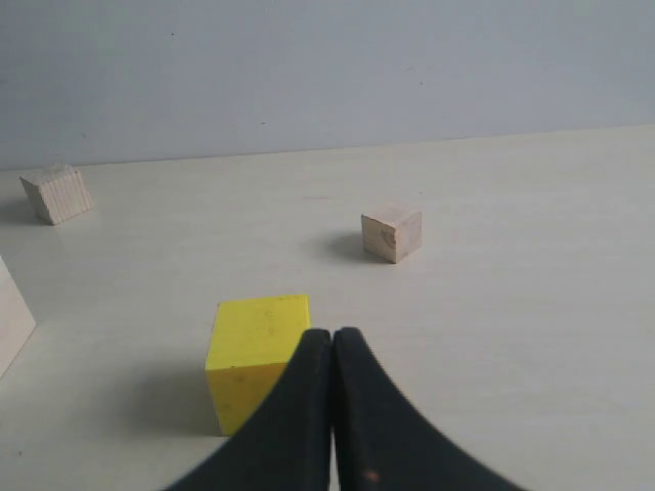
If the largest pale wood cube at 16,321 were nudged slightly to the right in the image, would the gap between it and the yellow cube at 258,331 in the photo shrink?
A) yes
B) no
Answer: A) yes
If I tell you to grab whichever is farther right in the image, which do you take, the yellow cube at 258,331 or the smaller pale wood cube at 390,229?
A) the smaller pale wood cube
B) the yellow cube
Answer: A) the smaller pale wood cube
To make space for a caption beside the smaller pale wood cube at 390,229, away from the largest pale wood cube at 16,321, should the image be padded on the right or left edge?
A) right
B) left
Answer: A) right
